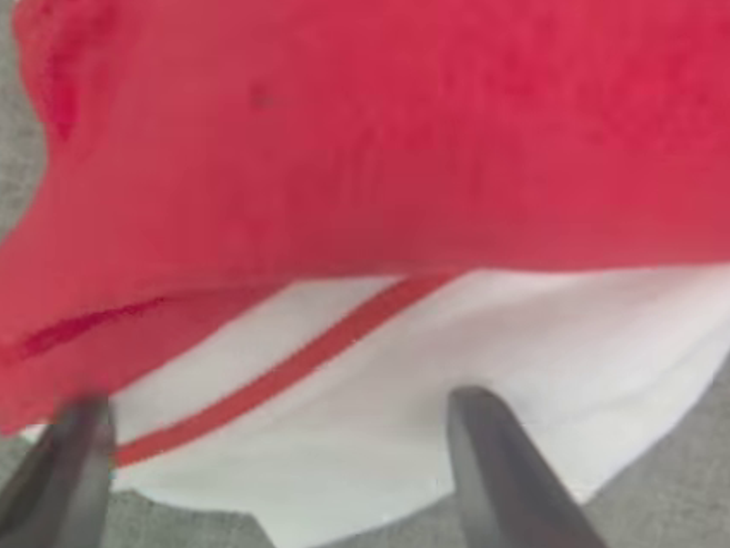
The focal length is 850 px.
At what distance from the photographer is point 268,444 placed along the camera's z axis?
0.352 feet

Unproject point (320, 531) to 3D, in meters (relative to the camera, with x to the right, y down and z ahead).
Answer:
(-0.006, 0.038, 0.120)

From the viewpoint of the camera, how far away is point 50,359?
10.2 centimetres

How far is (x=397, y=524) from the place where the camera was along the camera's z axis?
12.7 cm

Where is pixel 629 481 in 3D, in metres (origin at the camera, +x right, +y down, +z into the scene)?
(0.042, 0.033, 0.132)

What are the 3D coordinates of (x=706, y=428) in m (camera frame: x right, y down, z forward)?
(0.054, 0.024, 0.133)

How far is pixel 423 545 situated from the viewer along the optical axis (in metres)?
0.129

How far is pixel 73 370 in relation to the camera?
0.335 ft

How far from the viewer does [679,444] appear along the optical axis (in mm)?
133

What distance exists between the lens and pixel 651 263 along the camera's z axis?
10.6cm

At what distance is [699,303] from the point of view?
0.110 m

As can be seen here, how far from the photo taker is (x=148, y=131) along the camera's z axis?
0.344 ft
